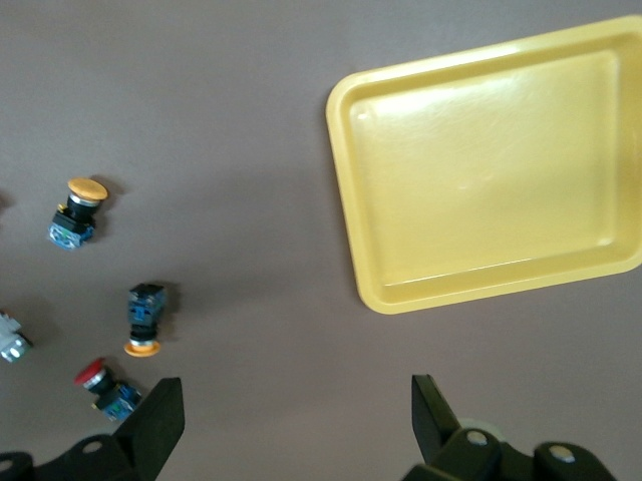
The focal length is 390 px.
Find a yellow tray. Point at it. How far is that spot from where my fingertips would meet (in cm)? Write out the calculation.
Where the fingertips would meet: at (297, 383), depth ≈ 16.4 cm
Yellow tray: at (489, 162), depth ≈ 42.9 cm
Forward = object depth - fingertip depth = 42.9 - 16.4 = 26.5 cm
Right of the fingertips ≈ 19.4 cm
Down from the fingertips ≈ -14.8 cm
Distance = sqrt(forward^2 + right^2 + down^2) = sqrt(26.5^2 + 19.4^2 + (-14.8)^2) = 36.0 cm
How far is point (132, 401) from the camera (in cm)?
49.6
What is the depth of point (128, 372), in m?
0.50
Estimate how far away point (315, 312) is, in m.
0.48
